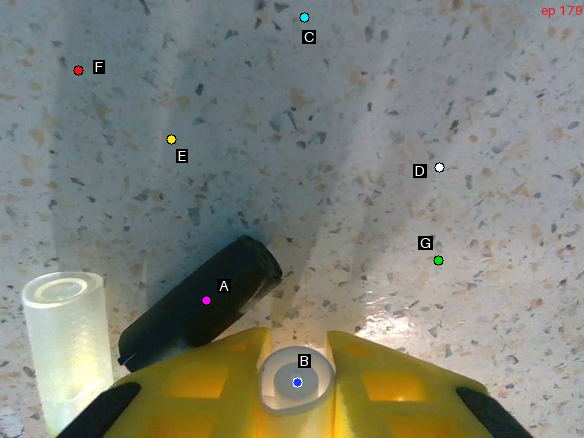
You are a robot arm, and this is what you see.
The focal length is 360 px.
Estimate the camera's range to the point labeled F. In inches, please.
2.7 inches
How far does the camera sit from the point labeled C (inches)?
2.8 inches
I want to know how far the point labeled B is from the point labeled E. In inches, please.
2.3 inches
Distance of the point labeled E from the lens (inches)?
3.0 inches
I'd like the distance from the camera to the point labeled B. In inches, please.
3.0 inches
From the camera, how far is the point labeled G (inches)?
3.6 inches
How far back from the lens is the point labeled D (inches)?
3.3 inches
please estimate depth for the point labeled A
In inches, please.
2.9 inches
